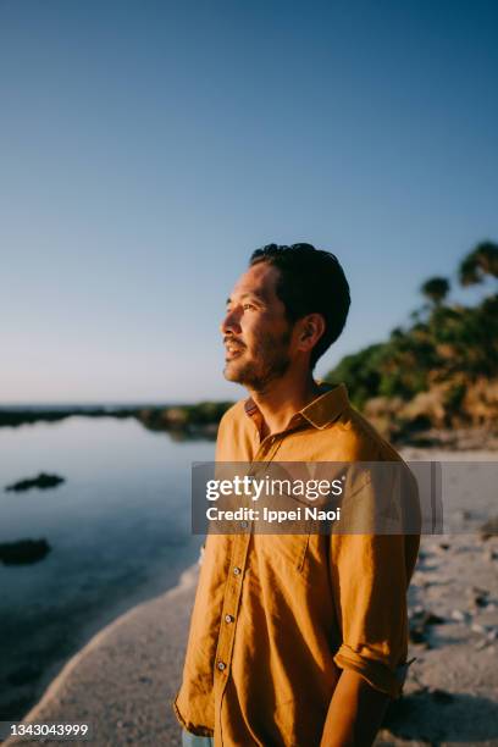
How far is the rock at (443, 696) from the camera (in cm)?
359.4
